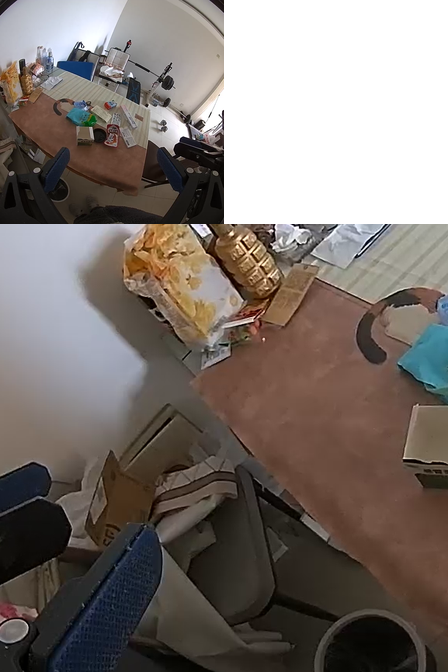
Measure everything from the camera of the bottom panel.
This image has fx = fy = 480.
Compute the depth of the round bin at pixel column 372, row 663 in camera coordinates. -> 100.7 centimeters.
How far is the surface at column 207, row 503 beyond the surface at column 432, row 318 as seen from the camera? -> 37.3 centimeters.
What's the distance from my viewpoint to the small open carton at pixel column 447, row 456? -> 45.4 centimeters.
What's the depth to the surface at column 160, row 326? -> 111.4 centimeters.
